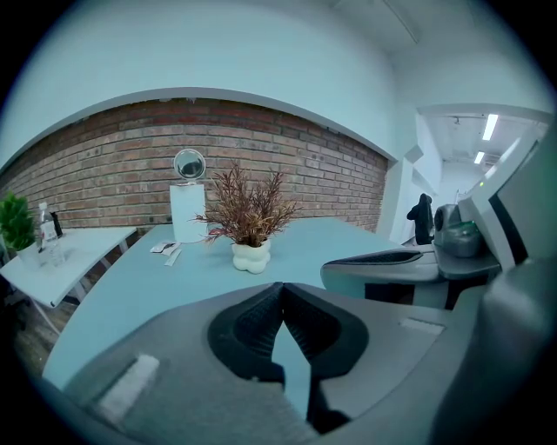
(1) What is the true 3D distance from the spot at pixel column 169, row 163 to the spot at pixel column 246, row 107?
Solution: 501 mm.
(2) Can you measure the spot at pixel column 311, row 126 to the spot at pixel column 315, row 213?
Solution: 607 mm.
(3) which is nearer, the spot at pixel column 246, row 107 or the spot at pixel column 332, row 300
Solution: The spot at pixel column 332, row 300.
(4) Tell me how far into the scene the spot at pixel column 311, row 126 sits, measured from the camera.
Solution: 744 mm.
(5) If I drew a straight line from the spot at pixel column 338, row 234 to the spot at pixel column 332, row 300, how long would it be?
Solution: 619 mm.
